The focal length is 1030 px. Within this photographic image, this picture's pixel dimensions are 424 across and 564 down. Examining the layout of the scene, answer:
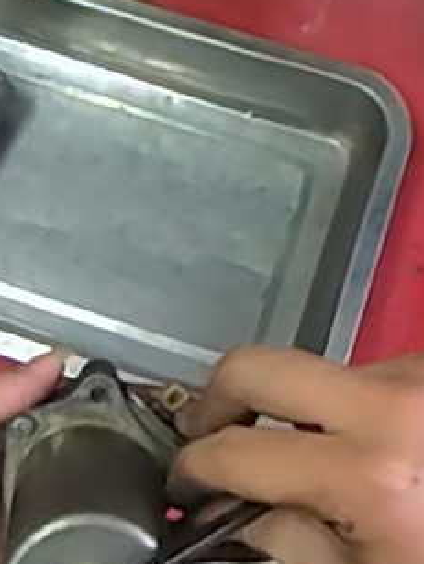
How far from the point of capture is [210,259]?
575 mm

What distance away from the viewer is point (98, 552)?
0.931 ft

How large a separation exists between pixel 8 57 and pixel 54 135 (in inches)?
2.21

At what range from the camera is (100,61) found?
604 millimetres

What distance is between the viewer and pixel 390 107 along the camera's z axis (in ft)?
1.83

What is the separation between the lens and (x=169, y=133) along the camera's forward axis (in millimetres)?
603

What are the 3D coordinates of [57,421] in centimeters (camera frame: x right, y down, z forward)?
(-5.2, 4.7, 34.2)

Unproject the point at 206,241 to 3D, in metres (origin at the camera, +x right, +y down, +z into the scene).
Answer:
(-0.003, -0.023, 0.579)

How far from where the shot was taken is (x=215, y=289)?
0.57 metres

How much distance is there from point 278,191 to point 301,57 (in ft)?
0.24

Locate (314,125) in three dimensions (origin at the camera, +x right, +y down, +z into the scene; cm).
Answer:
(5.8, -8.9, 59.8)

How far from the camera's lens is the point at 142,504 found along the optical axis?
335 millimetres

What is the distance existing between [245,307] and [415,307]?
3.79 inches

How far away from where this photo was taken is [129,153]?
593 millimetres

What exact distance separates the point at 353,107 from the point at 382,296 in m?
0.11

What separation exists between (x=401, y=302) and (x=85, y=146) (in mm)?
200

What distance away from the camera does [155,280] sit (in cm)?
57.2
